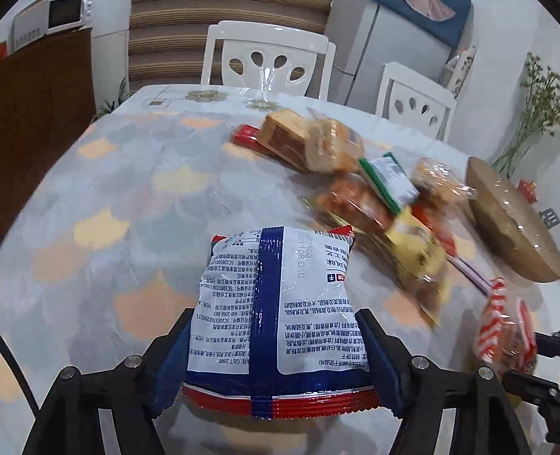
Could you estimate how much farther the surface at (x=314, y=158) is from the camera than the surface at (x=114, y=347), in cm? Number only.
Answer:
10.6
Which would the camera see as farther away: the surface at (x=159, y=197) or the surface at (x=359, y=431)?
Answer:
surface at (x=159, y=197)
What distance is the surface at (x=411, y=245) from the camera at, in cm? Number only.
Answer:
16.6
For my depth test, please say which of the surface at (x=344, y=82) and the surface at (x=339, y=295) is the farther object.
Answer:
surface at (x=344, y=82)
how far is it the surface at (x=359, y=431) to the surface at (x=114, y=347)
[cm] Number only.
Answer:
15.4
